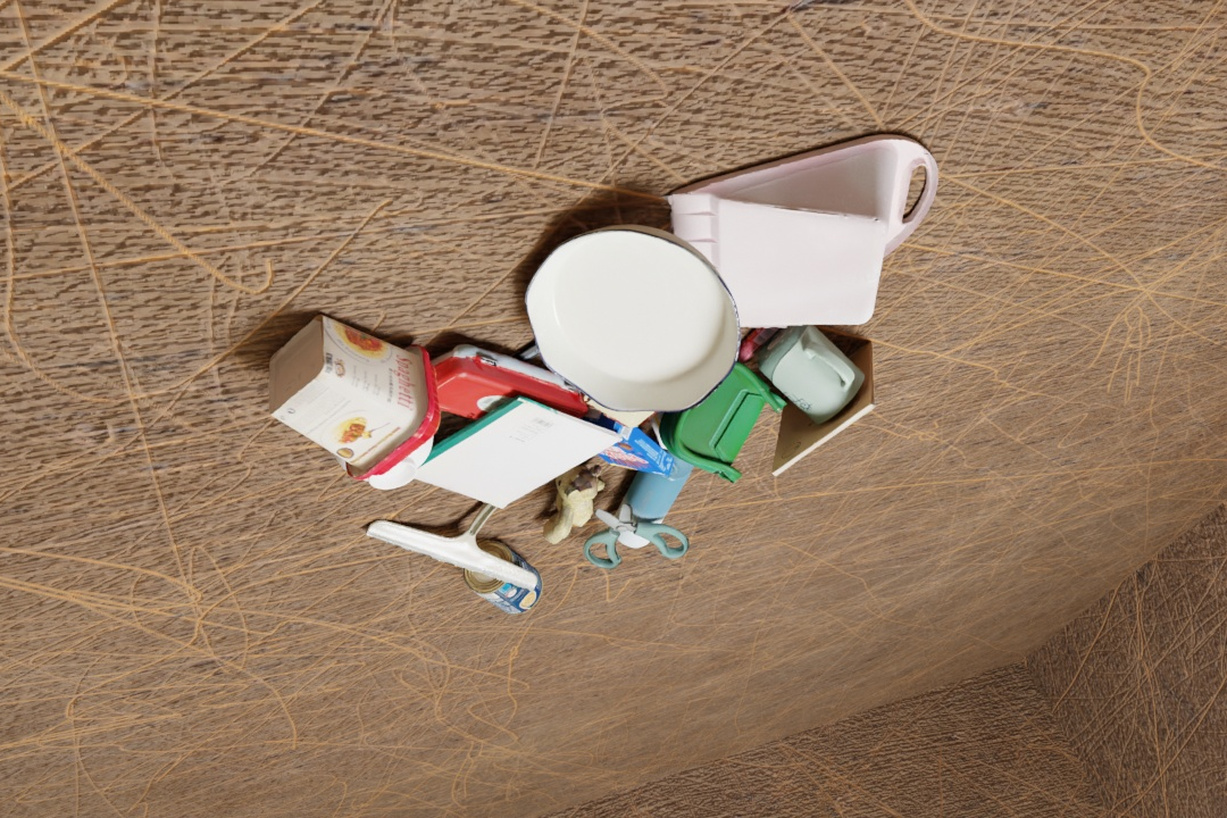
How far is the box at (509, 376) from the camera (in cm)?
109.7
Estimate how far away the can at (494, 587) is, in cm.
143.6
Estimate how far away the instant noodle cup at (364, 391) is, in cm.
96.2
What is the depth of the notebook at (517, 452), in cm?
115.8
